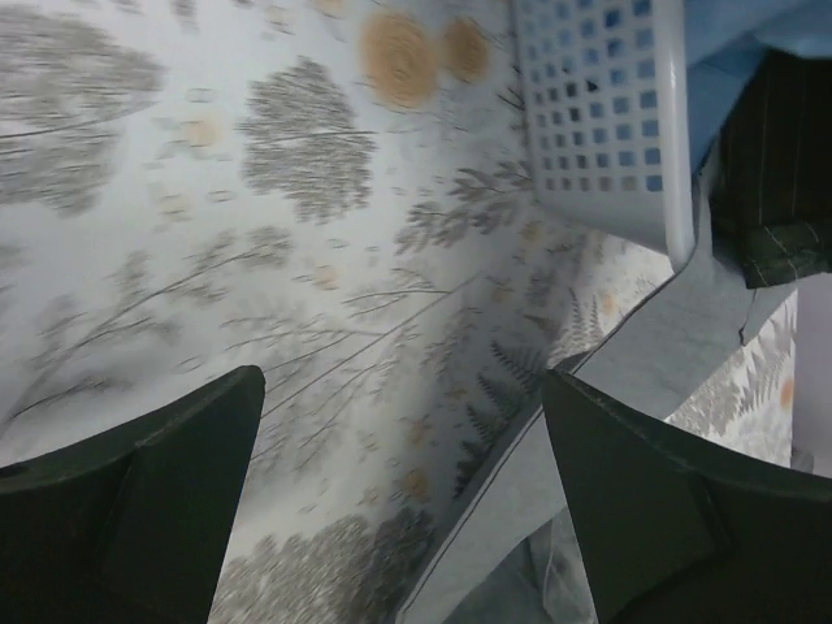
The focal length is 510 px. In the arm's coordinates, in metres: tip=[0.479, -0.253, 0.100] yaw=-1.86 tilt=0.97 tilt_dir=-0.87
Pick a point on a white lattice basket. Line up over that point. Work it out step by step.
White lattice basket: at (602, 61)
Where the gripper would land: (286, 342)
Gap right in the image ≈ 0.103 m
Gap up in the image ≈ 0.113 m
Image right, in the arm's axes = (cos(yaw), sin(yaw)) = (cos(-1.86), sin(-1.86)) = (-0.285, -0.958)
Image up, in the arm's axes = (-sin(yaw), cos(yaw)) = (0.958, -0.285)
Move = gap right * image right + gap up * image up = 0.103 * (-0.285, -0.958) + 0.113 * (0.958, -0.285) = (0.079, -0.131) m
Goal = tip + move = (0.479, -0.253) + (0.079, -0.131) = (0.558, -0.384) m
Distance to move = sqrt(0.079^2 + (-0.131)^2) = 0.153 m
Lined up before moving (within 0.02 m)? 0.153 >= 0.02, so no
